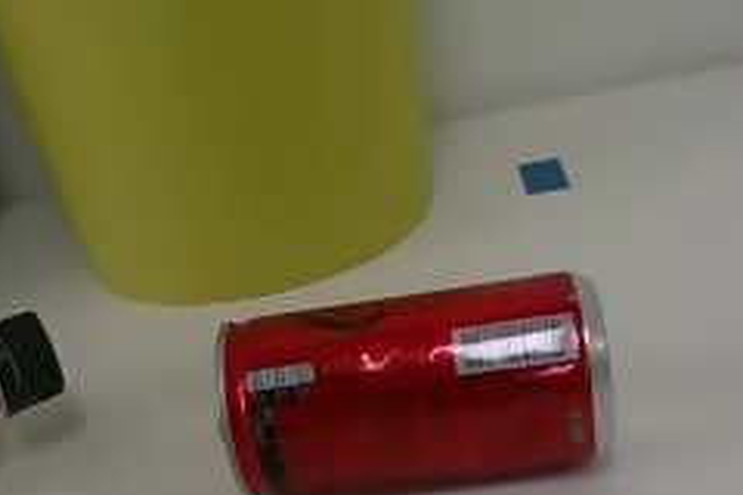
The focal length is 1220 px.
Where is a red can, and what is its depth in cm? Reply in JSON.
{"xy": [527, 375], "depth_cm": 32.0}
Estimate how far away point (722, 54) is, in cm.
62.6
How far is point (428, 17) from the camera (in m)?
0.610
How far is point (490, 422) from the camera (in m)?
0.325
